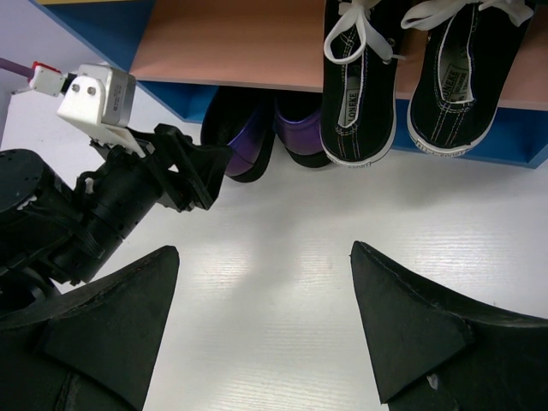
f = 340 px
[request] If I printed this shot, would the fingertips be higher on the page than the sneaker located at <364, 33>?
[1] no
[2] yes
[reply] [1]
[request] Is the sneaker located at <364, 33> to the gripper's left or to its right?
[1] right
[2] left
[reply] [1]
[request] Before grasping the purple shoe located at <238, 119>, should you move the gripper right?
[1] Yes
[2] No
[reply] [2]
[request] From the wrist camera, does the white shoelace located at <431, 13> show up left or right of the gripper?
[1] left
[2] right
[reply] [2]
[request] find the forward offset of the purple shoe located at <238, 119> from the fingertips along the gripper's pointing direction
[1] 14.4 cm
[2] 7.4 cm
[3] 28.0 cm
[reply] [3]
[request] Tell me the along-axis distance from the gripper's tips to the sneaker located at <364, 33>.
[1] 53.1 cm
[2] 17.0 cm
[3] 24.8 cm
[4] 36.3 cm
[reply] [2]
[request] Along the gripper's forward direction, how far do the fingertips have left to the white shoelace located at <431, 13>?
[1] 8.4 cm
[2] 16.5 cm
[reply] [2]
